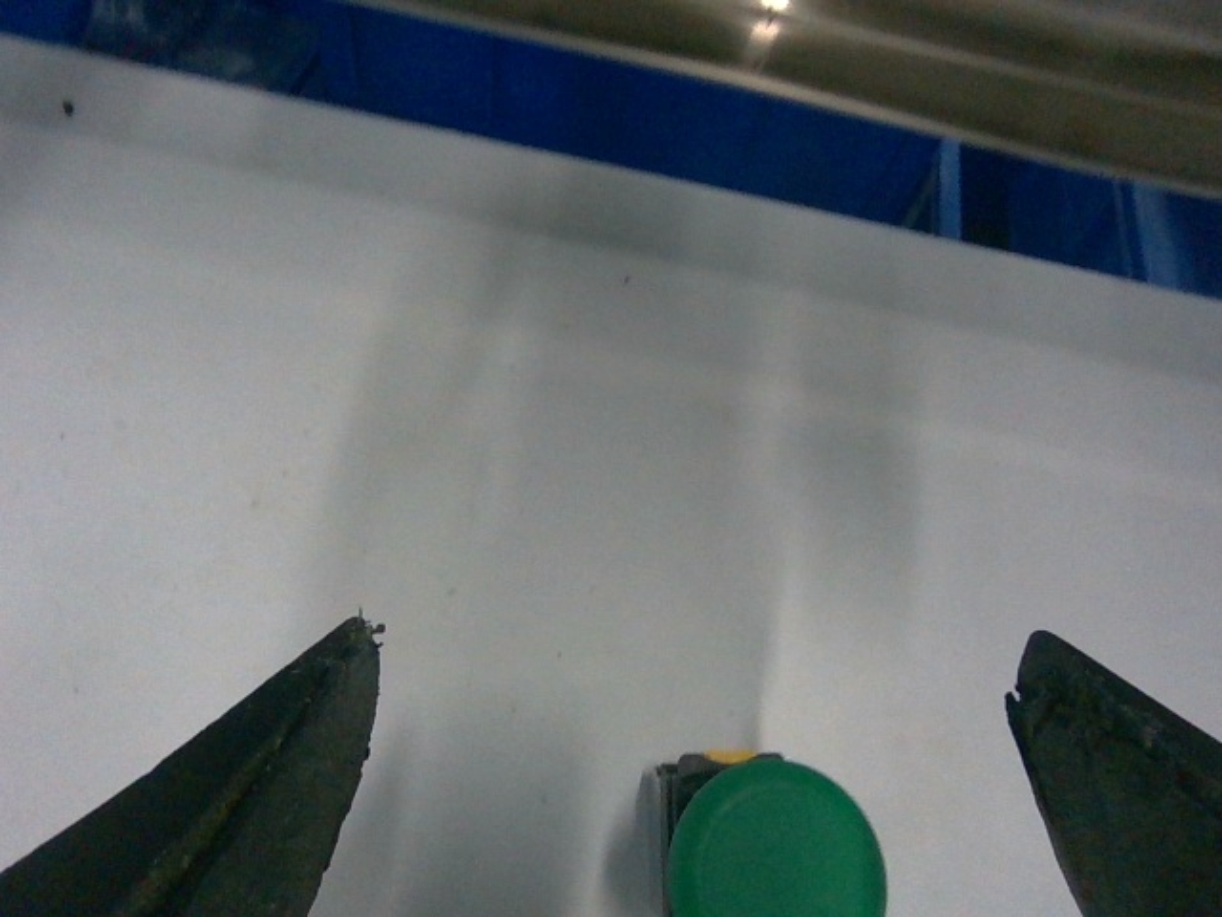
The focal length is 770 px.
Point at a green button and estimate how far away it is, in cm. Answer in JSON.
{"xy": [774, 841], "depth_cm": 11.5}
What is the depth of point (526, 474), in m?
0.240
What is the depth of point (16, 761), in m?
0.193
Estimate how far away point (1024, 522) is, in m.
0.256
